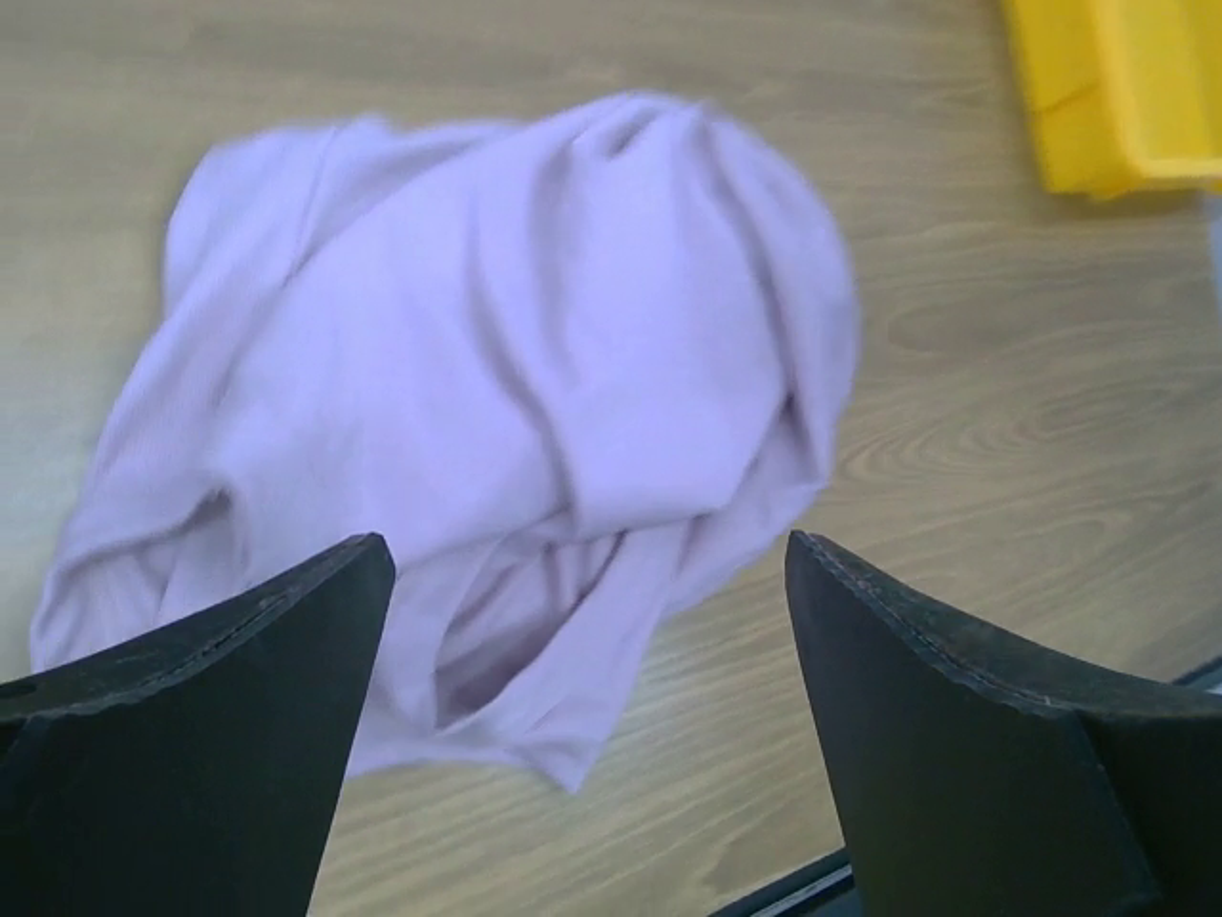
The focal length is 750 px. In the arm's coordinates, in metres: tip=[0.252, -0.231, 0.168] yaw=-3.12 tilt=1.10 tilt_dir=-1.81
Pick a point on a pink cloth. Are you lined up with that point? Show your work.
Pink cloth: pixel (545, 352)
Spot straight below the gripper: (432, 564)
Offset right in the picture ≈ 0.038 m
Offset up in the picture ≈ 0.079 m
Picture right, in the arm's axes = (cos(yaw), sin(yaw)) = (cos(-3.12), sin(-3.12)) = (-1.000, -0.022)
Picture up, in the arm's axes = (-sin(yaw), cos(yaw)) = (0.022, -1.000)
Move = offset right × picture right + offset up × picture up = 0.038 × (-1.000, -0.022) + 0.079 × (0.022, -1.000) = (-0.036, -0.080) m
New position = tip + move = (0.252, -0.231) + (-0.036, -0.080) = (0.216, -0.311) m
Distance to move = √((-0.036)² + (-0.080)²) = 0.088 m
Lined up (within 0.02 m)? 0.088 ≥ 0.02, so no
